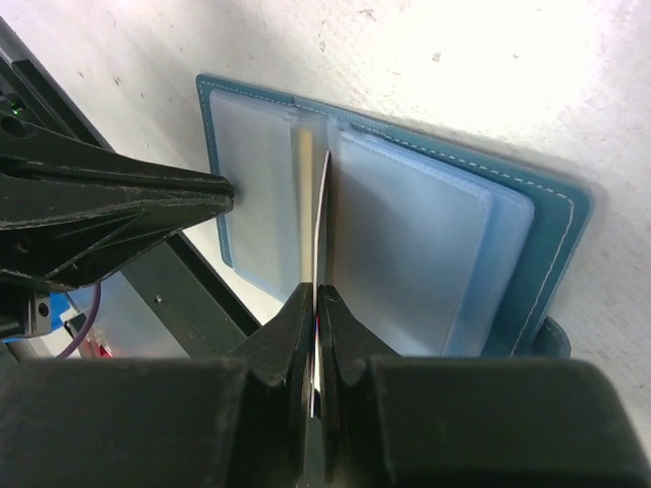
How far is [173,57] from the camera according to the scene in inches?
7.21

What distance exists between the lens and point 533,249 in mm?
108

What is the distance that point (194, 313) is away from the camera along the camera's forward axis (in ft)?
1.065

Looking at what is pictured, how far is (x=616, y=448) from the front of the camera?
29mm

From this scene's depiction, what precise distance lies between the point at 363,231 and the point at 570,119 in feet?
0.238

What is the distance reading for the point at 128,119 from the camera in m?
0.243

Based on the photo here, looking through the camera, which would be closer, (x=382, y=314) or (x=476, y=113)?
(x=476, y=113)

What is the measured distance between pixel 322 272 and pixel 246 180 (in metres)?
0.054

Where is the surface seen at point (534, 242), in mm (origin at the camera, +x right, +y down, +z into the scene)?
(57, 0, 107)

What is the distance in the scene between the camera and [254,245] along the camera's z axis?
7.79 inches

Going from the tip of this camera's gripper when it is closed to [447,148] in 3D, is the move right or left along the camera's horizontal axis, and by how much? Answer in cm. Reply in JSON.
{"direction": "right", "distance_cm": 3.9}

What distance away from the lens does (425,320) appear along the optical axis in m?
0.140

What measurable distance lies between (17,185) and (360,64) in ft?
0.380

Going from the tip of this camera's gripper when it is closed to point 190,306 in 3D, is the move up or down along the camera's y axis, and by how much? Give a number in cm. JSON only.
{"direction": "down", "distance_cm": 3.3}

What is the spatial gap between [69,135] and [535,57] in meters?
0.321

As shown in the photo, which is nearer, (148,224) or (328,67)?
(328,67)

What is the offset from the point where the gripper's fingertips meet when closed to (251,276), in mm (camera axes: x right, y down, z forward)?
(-35, -1, 64)

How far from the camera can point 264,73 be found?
150 millimetres

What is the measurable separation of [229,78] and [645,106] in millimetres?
140

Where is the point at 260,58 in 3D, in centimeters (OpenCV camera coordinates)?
(-2.3, -6.9, 14.8)

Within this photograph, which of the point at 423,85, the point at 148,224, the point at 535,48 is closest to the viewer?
the point at 535,48

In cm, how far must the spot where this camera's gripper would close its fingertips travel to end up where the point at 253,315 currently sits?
11.8

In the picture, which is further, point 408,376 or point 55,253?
point 55,253

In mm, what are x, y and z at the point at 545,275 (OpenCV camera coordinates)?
(61, 9, 109)

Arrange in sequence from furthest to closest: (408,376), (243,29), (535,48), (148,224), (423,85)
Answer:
(148,224) > (243,29) > (423,85) > (535,48) > (408,376)

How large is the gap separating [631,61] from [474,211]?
0.045 m

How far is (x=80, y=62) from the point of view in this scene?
250 mm
